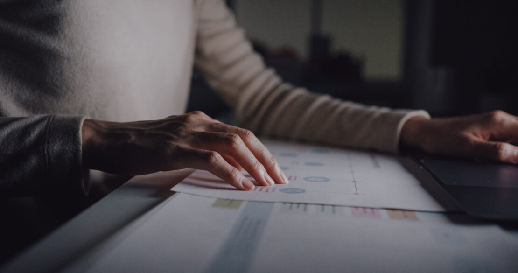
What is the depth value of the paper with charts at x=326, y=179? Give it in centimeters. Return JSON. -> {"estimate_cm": 39.5}
